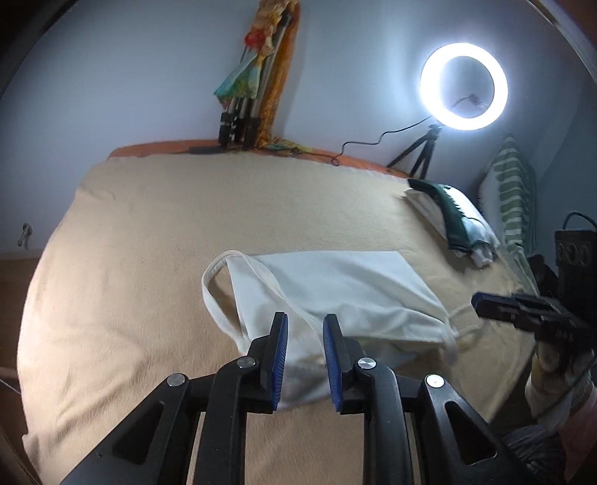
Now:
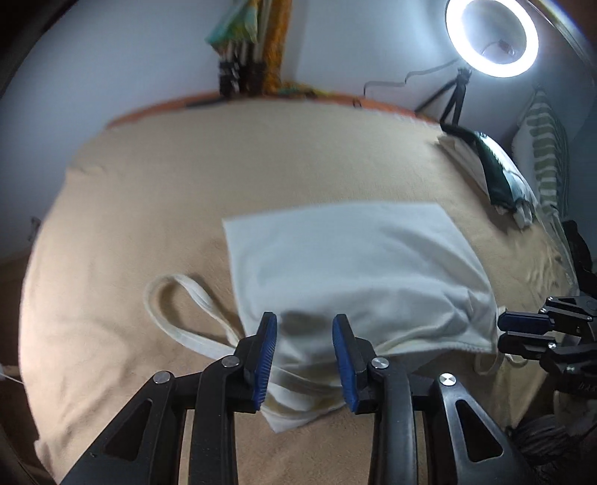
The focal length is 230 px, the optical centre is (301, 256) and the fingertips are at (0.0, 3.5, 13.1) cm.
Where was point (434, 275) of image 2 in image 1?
[393, 304]
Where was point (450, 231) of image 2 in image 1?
[407, 273]
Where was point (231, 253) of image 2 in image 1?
[232, 281]
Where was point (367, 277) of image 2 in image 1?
[337, 303]
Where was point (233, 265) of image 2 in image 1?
[234, 290]
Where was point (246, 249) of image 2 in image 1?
[245, 278]
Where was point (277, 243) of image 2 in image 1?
[266, 276]
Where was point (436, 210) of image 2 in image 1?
[396, 256]
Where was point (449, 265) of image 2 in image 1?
[406, 297]
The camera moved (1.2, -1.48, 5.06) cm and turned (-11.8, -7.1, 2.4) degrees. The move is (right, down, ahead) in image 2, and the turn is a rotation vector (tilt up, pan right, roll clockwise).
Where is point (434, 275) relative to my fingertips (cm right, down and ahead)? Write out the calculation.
Match in image 1: (393, 304)
Lens distortion: too large to triangulate
Depth by eye ≈ 17.5 cm
Right of the camera ≈ 11.5 cm
Down from the camera ≈ 1.6 cm
From the fingertips = (right, down, depth) - fingertips = (11.5, 1.6, 17.5) - (0.0, 3.5, 13.1) = (11.5, -1.9, 4.4) cm
Between the fingers? no
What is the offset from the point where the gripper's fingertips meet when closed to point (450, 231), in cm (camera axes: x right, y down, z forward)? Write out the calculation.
Match in image 1: (407, 273)
Lens distortion: too large to triangulate
Depth by eye ≈ 21.0 cm
Right of the camera ≈ 16.1 cm
Down from the camera ≈ -2.7 cm
From the fingertips = (right, down, depth) - fingertips = (16.1, -2.7, 21.0) - (0.0, 3.5, 13.1) = (16.1, -6.2, 7.9) cm
Between the fingers? no
